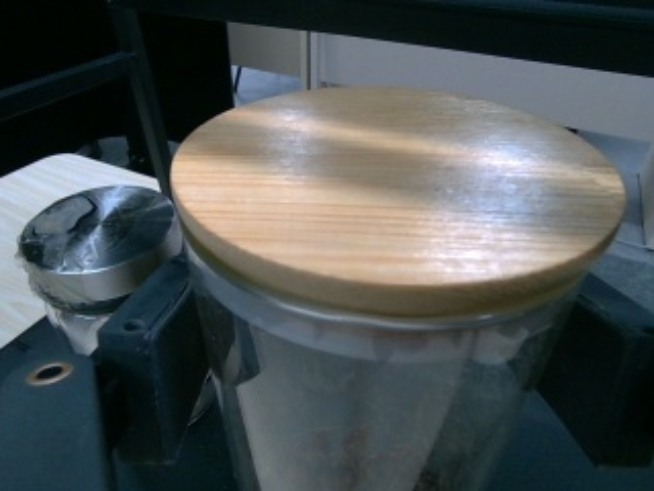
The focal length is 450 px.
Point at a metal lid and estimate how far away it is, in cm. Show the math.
Location: (95, 242)
Endpoints: (37, 293), (155, 193)
Apparent size = sqrt((155 - 37)^2 + (293 - 193)^2) = 155 px
Physical size ≈ 5.5 cm
Distance from the camera = focal length * physical size / apparent size = 450 * 5.5 / 155 = 16.0 cm
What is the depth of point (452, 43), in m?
0.182
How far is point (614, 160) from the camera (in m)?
1.814
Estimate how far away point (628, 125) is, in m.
1.214
